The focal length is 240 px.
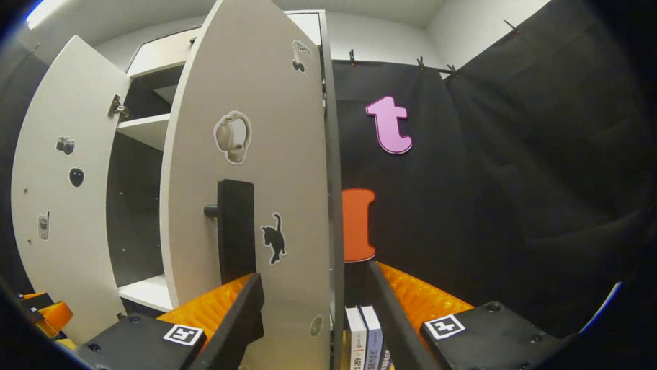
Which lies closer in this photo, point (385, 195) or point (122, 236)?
point (122, 236)

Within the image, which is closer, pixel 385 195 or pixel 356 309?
pixel 356 309

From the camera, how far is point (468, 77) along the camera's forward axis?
0.828 m

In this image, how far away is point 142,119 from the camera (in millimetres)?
357

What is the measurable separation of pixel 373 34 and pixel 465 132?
1281mm

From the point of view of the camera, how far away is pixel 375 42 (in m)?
1.429

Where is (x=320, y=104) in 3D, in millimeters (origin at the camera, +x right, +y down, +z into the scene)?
(-12, -147, 354)

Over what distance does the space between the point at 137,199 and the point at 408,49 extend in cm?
198.9

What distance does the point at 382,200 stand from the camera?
80.3 cm

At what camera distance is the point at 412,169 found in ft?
2.681

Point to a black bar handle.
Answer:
(234, 228)

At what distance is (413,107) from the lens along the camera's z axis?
866 mm

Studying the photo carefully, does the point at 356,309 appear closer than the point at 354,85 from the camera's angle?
Yes

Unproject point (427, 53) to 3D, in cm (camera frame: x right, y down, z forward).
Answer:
(85.0, -119.4, 148.1)

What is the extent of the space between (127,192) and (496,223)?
4.062 ft

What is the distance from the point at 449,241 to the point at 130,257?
1.056m

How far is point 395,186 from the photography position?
0.809 meters

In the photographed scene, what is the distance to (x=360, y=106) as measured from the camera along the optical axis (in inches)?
33.39
